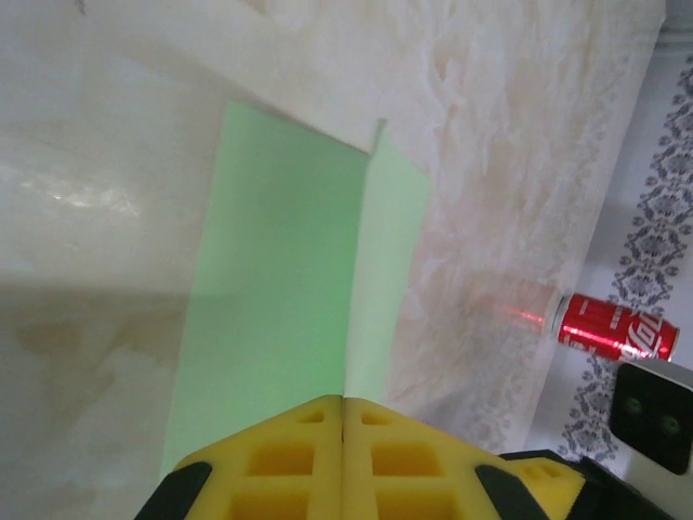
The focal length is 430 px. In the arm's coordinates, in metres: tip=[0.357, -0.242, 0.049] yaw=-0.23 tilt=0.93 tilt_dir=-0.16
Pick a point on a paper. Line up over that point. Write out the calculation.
Paper: at (273, 311)
Where the gripper would land: (240, 363)
Offset right in the image: about 0.013 m
Offset up in the image: about 0.011 m
Image right, in the arm's axes = (cos(yaw), sin(yaw)) = (cos(-0.23), sin(-0.23)) = (0.974, -0.228)
Image up, in the arm's axes = (-sin(yaw), cos(yaw)) = (0.228, 0.974)
Move = offset right * image right + offset up * image up = 0.013 * (0.974, -0.228) + 0.011 * (0.228, 0.974) = (0.015, 0.008) m
Target = tip + move = (0.357, -0.242) + (0.015, 0.008) = (0.372, -0.234) m
Distance to move = sqrt(0.015^2 + 0.008^2) = 0.017 m
Lined up already (within 0.02 m)? 0.017 < 0.02, so yes
